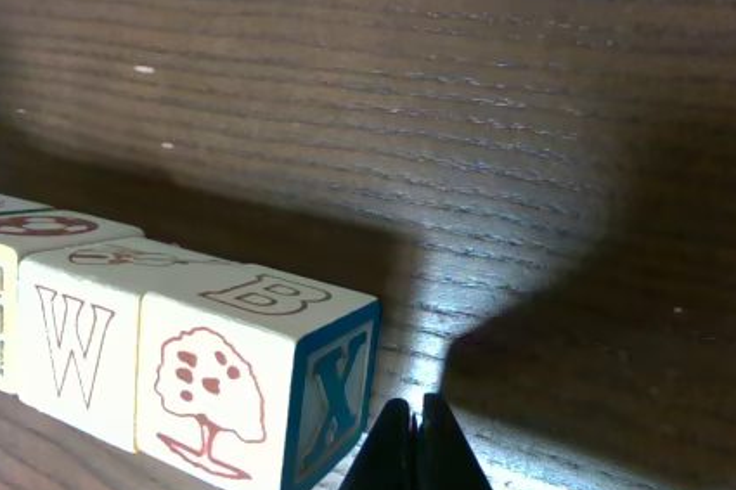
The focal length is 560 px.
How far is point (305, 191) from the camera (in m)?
0.111
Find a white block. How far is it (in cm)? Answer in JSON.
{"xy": [85, 283], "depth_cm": 9.5}
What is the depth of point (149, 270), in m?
0.103
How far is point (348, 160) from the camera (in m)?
0.106
